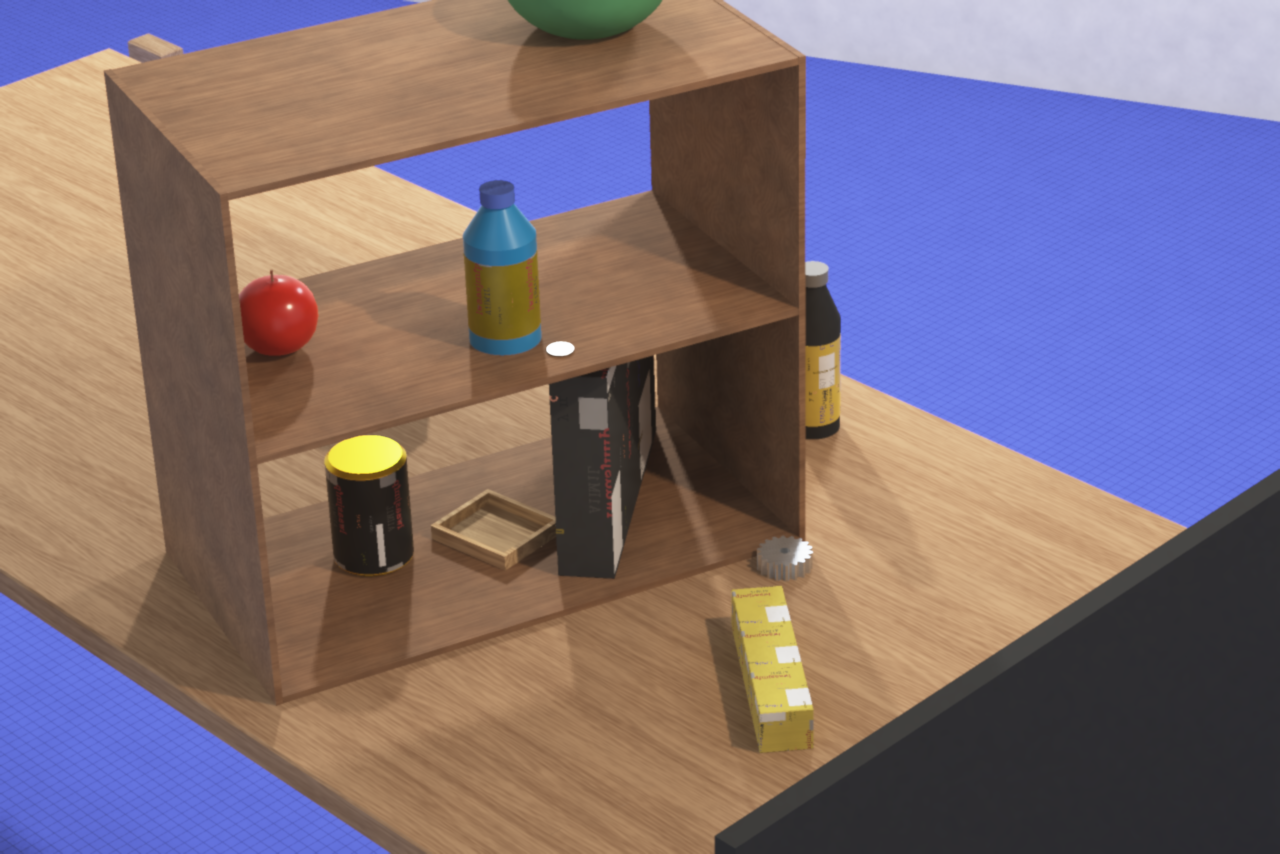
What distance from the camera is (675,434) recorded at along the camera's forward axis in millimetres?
2878

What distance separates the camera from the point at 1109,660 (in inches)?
89.99

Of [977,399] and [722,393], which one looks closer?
[722,393]

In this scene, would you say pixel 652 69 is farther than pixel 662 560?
No

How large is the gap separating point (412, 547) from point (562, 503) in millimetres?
159

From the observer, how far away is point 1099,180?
5360mm

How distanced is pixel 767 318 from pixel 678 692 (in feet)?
1.111

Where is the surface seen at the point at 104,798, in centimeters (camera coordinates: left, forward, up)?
(70.1, 384.0, -48.6)

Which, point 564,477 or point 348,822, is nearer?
point 348,822

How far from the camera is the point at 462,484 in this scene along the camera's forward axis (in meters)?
2.807

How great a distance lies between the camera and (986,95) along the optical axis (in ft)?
18.706

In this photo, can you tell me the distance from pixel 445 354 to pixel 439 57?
0.255 metres

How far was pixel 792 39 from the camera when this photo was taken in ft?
19.316

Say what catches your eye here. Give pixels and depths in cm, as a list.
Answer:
- box (772, 669): 246.8 cm
- bottle (501, 274): 249.1 cm

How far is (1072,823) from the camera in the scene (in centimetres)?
233.5

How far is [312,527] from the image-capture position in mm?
2748

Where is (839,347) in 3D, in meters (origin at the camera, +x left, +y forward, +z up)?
(-0.193, 2.843, 0.077)

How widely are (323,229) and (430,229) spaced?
0.398ft
